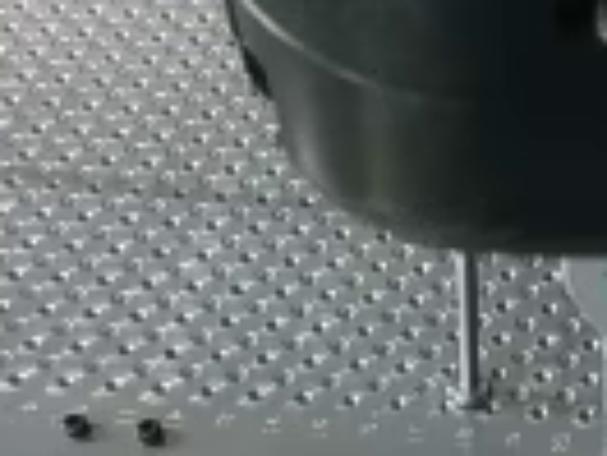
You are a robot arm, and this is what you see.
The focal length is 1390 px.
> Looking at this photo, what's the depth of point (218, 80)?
Approximately 75.6 cm.
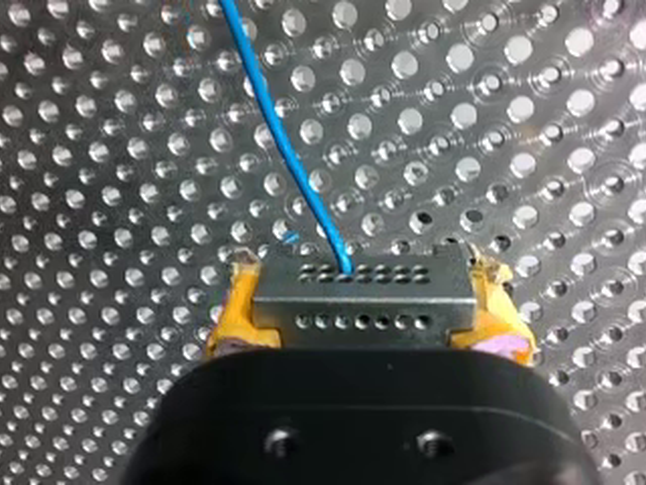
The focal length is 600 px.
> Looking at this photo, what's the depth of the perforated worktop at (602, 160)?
Approximately 20.9 cm.
